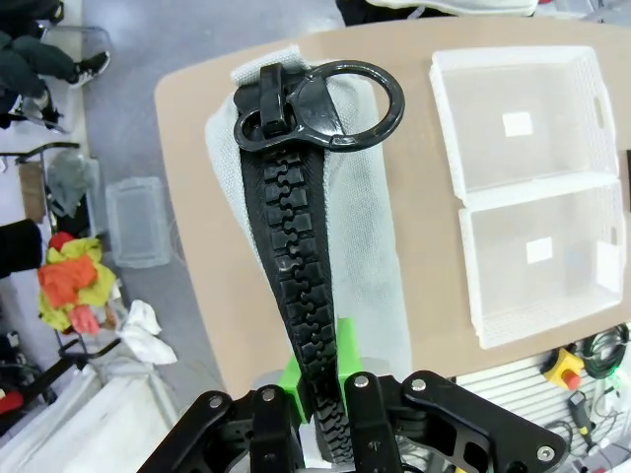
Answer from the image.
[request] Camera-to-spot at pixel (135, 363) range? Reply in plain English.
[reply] Seen from the camera, the spot at pixel (135, 363) lies at a depth of 1599 mm.
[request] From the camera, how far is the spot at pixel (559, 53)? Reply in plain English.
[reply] The distance between the camera and the spot at pixel (559, 53) comes out to 403 mm.
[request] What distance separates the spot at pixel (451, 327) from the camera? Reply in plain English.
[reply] The depth of the spot at pixel (451, 327) is 553 mm.
